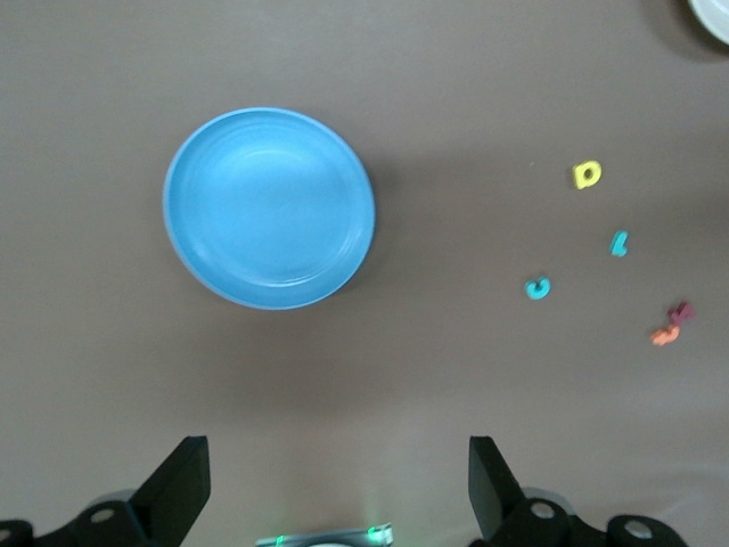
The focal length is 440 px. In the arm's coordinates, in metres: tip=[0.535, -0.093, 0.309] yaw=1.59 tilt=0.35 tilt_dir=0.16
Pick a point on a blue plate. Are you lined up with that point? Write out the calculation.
Blue plate: pixel (269, 204)
Going straight down, the gripper lands at: (340, 214)
Offset right in the picture: about -0.070 m
Offset up in the picture: about 0.012 m
Picture right, in the arm's axes = (cos(yaw), sin(yaw)) = (cos(1.59), sin(1.59)) = (-0.019, 1.000)
Picture up, in the arm's axes = (-sin(yaw), cos(yaw)) = (-1.000, -0.019)
Move = offset right * picture right + offset up * picture up = -0.070 * (-0.019, 1.000) + 0.012 * (-1.000, -0.019) = (-0.011, -0.070) m
New position = tip + move = (0.535, -0.093) + (-0.011, -0.070) = (0.524, -0.163) m
Length of the move = sqrt((-0.011)^2 + (-0.070)^2) = 0.071 m
Lined up (within 0.02 m)? 0.071 >= 0.02, so no
